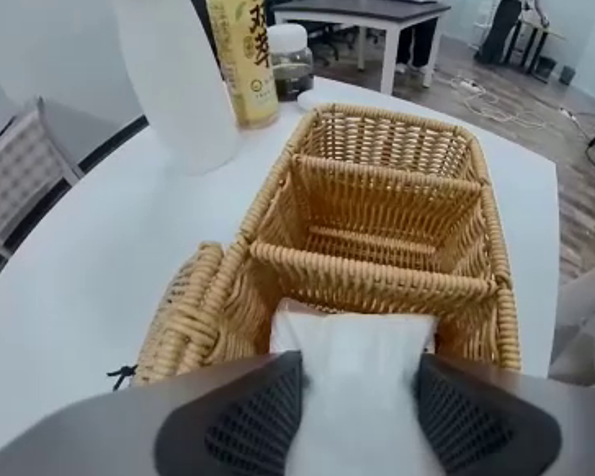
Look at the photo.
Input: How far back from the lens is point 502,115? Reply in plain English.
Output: Point 502,115 lies at roughly 161.3 centimetres from the camera.
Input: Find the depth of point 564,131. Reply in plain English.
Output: The estimated depth of point 564,131 from the camera is 143.6 centimetres.
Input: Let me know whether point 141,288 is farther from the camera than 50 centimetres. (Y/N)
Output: N.
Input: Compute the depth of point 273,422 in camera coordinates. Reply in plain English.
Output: From the viewpoint of this photo, point 273,422 is 7.7 centimetres away.
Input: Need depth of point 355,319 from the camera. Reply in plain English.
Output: In camera coordinates, point 355,319 has a depth of 9.9 centimetres.
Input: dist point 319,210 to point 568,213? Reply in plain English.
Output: In the real scene, point 319,210 and point 568,213 are separated by 187.4 centimetres, point to point.
